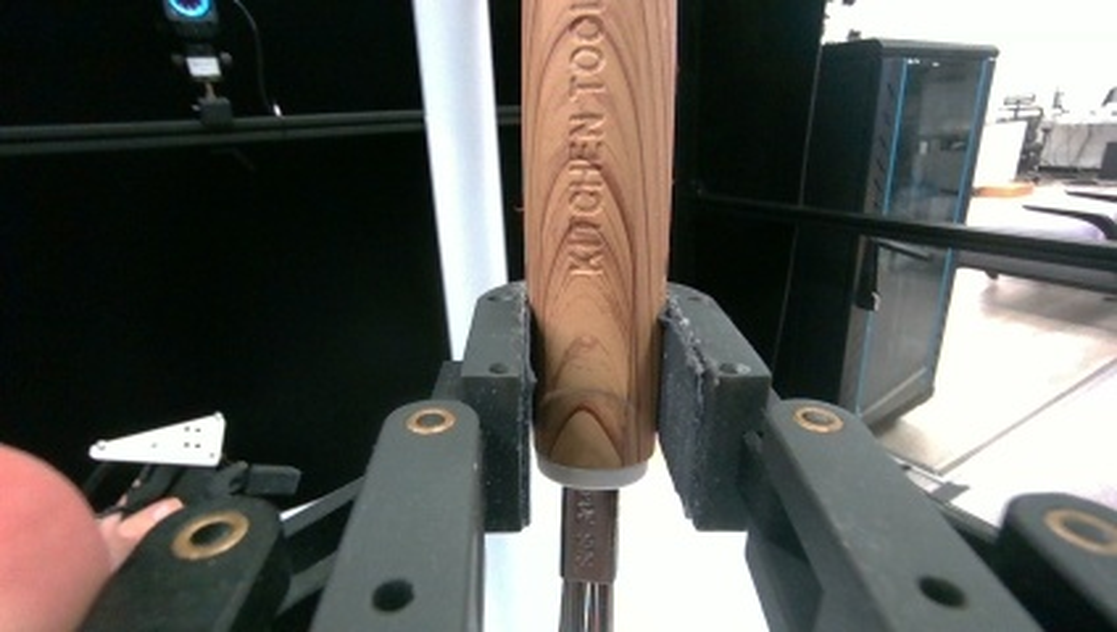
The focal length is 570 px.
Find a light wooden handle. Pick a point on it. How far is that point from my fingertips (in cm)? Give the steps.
Where the fingertips would meet: pixel (602, 348), depth ≈ 11.2 cm
Light wooden handle: pixel (599, 43), depth ≈ 8.2 cm
Forward = object depth − fingertip depth = 8.2 − 11.2 = -3.0 cm
Right of the fingertips ≈ -0.3 cm
Down from the fingertips ≈ -4.6 cm
Total distance = √(forward² + right² + down²) = √((-3.0)² + (-0.3)² + (-4.6)²) = 5.5 cm
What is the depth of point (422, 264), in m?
1.27
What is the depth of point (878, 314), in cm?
157.3
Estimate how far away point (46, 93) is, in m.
0.89
